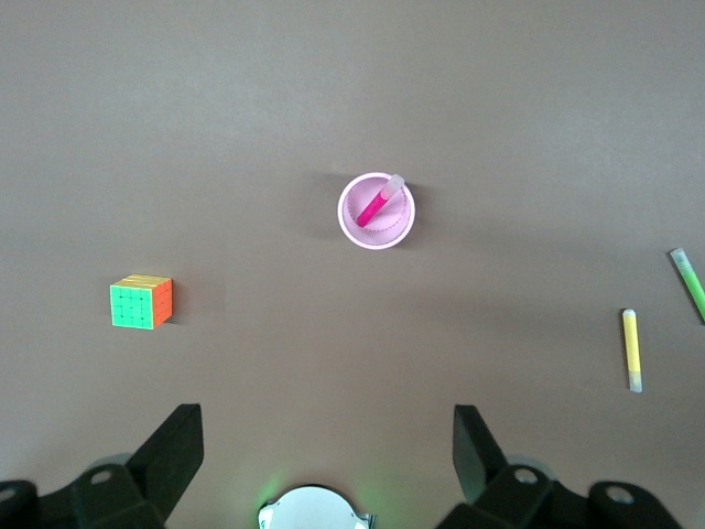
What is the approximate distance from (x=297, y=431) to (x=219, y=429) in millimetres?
129

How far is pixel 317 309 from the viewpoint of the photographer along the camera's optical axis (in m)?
0.64

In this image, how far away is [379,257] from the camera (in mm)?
612

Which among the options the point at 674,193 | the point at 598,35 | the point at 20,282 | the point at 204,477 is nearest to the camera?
the point at 598,35

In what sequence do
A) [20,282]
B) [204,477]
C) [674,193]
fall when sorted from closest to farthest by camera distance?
[674,193], [20,282], [204,477]

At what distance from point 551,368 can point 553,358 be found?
0.054 ft

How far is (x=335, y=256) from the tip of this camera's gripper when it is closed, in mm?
458

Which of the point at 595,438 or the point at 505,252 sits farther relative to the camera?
the point at 595,438

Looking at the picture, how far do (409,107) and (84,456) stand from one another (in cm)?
77.3

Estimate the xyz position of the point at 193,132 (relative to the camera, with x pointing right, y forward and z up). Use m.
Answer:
(-0.222, 0.581, 0.187)

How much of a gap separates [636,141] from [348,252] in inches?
16.12

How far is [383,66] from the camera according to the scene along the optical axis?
1.797 ft

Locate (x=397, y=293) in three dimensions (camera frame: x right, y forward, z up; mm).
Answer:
(61, 625, -36)

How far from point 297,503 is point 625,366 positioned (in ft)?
1.84

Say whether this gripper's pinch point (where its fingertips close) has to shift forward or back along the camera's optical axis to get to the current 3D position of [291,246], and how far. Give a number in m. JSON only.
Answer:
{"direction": "forward", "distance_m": 0.451}

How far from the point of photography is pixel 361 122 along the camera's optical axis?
567 millimetres

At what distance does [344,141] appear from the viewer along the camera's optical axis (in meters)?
0.57

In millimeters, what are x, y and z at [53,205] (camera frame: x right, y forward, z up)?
(-440, 616, 93)

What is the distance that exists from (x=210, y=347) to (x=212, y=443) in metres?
0.17

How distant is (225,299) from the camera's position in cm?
64.0

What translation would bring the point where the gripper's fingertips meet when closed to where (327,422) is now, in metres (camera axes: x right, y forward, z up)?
(-0.035, 0.521, -0.184)

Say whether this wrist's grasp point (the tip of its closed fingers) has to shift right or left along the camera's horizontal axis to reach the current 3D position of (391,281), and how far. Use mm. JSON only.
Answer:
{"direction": "right", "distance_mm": 62}

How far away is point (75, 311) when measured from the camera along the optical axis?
657 millimetres

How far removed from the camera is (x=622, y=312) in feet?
2.02

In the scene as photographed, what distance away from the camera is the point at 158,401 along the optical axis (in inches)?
27.18

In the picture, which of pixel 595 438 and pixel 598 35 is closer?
pixel 598 35

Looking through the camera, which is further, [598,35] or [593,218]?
[593,218]
